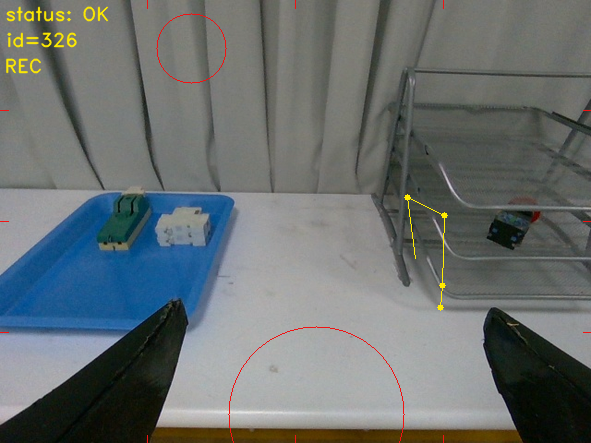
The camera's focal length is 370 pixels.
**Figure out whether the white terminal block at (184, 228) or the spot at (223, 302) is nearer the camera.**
The nearer one is the spot at (223, 302).

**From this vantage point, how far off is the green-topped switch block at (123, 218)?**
It's 601 millimeters away.

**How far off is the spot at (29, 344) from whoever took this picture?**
Estimated at 421 millimeters.

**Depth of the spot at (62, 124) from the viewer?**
About 671 millimeters from the camera.

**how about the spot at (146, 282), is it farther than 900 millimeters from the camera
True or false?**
False

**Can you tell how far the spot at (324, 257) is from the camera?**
576 millimeters or so.

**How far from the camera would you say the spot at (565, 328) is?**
Roughly 454 millimeters.

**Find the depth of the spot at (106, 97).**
It's roughly 644 millimeters from the lens.

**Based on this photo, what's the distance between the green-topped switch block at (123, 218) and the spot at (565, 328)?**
Somewhere around 650 millimeters.

